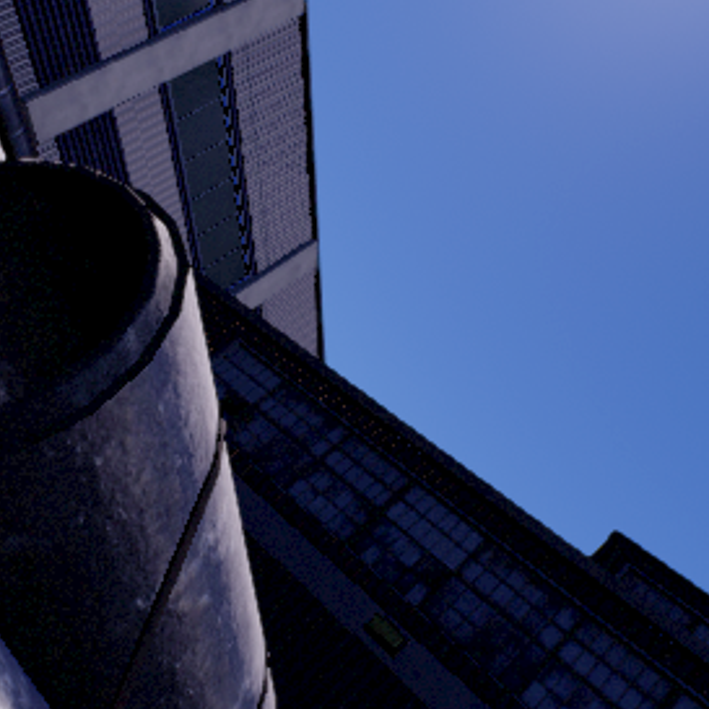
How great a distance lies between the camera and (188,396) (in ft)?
12.8

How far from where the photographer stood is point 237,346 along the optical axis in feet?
44.0

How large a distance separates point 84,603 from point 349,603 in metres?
6.69

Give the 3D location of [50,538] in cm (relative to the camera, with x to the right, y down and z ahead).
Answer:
(-135, 80, 354)

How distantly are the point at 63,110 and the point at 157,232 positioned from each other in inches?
550

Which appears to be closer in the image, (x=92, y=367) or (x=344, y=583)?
(x=92, y=367)

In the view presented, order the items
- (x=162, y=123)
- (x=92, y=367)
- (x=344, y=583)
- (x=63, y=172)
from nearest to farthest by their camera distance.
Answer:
(x=92, y=367), (x=63, y=172), (x=344, y=583), (x=162, y=123)

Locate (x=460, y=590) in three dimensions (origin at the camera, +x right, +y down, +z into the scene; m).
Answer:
(1.24, 2.92, 10.62)

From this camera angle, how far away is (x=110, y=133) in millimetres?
17520

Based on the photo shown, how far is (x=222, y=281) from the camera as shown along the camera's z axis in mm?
23134

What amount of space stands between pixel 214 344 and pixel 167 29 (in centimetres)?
806

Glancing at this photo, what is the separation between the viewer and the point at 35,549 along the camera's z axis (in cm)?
355

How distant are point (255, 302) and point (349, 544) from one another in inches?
556

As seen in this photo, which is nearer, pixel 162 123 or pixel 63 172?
pixel 63 172

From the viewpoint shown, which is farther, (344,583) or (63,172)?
(344,583)

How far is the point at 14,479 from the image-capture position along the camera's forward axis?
3.19m

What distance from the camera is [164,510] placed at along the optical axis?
159 inches

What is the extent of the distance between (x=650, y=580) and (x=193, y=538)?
37.2ft

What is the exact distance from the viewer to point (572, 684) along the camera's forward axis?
9.87m

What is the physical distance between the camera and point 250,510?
11.2 m

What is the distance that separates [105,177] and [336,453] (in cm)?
827

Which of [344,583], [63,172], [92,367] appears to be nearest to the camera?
[92,367]

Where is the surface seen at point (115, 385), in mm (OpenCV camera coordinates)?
(-1001, 125, 3339)
